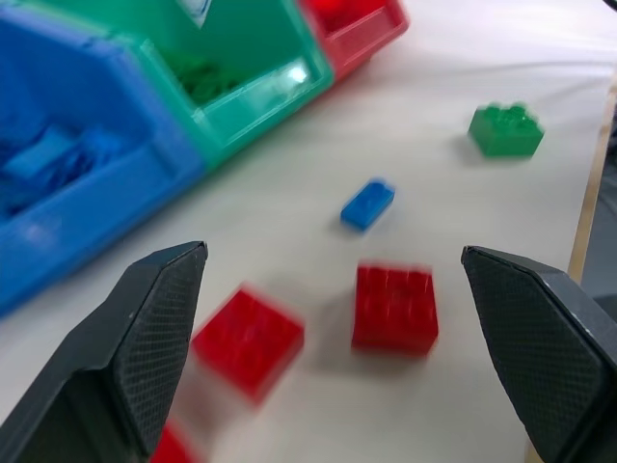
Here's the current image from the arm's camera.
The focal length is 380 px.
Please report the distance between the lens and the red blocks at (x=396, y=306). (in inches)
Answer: The estimated depth of the red blocks at (x=396, y=306) from the camera is 5.8 inches.
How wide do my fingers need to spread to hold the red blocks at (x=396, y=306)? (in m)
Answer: In reality, the red blocks at (x=396, y=306) is 0.031 metres wide.
